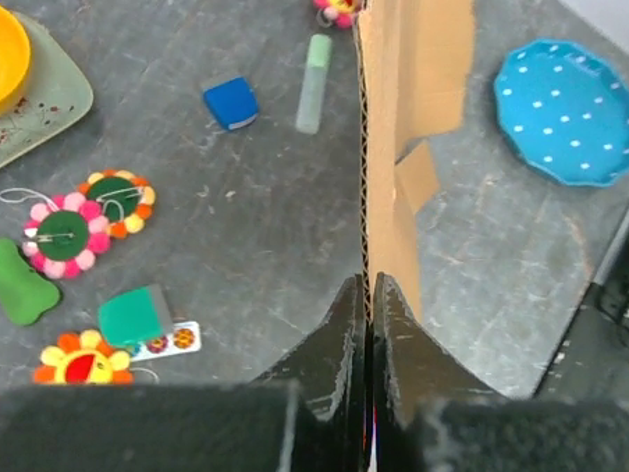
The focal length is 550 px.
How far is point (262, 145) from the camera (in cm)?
54.5
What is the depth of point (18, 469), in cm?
3.1
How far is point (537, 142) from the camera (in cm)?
62.6
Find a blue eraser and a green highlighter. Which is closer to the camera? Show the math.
Blue eraser: pixel (231, 100), depth ≈ 53.0 cm
Green highlighter: pixel (320, 43), depth ≈ 58.6 cm
Depths: 53.0 < 58.6
Closer: blue eraser
